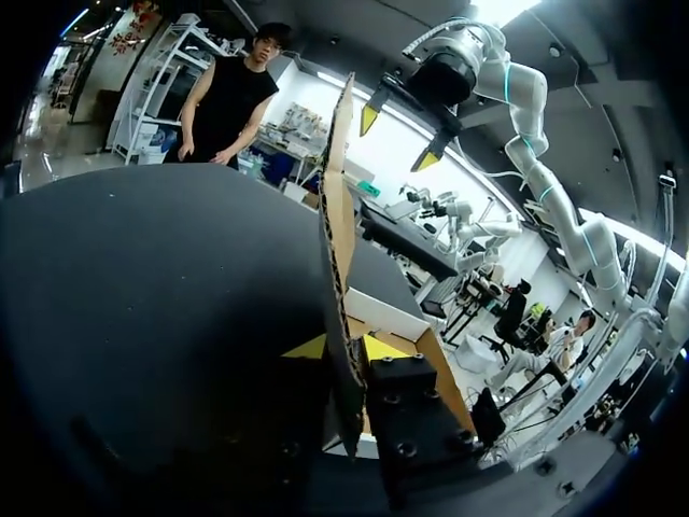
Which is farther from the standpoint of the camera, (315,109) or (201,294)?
(315,109)

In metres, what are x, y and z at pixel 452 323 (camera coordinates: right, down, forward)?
(1.051, 0.699, 2.000)

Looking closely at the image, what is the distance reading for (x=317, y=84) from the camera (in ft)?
13.173

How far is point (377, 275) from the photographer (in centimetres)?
49.9

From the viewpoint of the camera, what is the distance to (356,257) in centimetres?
52.2

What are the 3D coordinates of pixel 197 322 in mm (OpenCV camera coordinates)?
(-127, 59, 157)

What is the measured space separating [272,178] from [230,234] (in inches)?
172.52

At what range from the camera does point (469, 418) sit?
16.2 centimetres

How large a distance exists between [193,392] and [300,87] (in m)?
5.551

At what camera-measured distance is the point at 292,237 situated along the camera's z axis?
1.409ft

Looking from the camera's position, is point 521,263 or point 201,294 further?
point 521,263

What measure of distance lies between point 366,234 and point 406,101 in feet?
3.783

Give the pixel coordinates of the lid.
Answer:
(336, 215)

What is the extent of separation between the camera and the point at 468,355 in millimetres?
1830

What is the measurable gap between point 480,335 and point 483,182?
341.8 cm

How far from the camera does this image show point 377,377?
0.073 meters

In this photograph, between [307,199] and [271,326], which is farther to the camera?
[307,199]

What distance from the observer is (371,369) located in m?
0.079
